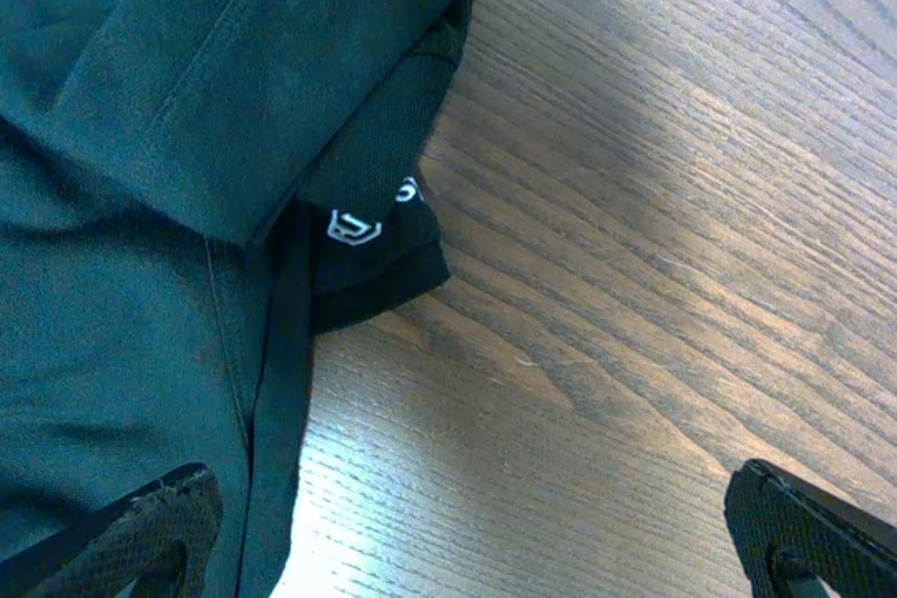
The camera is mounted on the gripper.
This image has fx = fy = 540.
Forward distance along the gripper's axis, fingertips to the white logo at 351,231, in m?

I'd say 0.099 m.

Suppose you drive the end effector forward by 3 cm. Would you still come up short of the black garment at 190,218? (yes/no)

yes

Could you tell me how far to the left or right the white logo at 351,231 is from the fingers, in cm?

Estimate: 4.0 cm to the left.

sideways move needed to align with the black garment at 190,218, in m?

My estimate is 0.080 m to the left.

